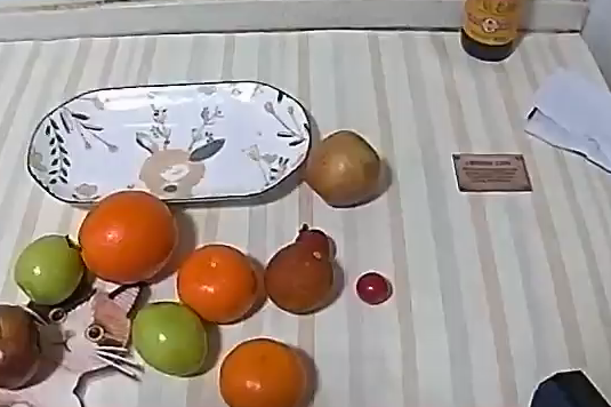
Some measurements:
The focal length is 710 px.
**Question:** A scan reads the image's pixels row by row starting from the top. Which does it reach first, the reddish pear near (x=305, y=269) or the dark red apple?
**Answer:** the reddish pear

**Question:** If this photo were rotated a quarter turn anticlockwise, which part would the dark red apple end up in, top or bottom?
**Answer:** bottom

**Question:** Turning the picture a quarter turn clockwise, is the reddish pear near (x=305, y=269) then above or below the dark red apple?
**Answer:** below

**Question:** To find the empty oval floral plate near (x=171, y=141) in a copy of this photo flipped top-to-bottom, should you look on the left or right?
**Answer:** left

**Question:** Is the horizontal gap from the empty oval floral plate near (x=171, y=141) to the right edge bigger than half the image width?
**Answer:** yes

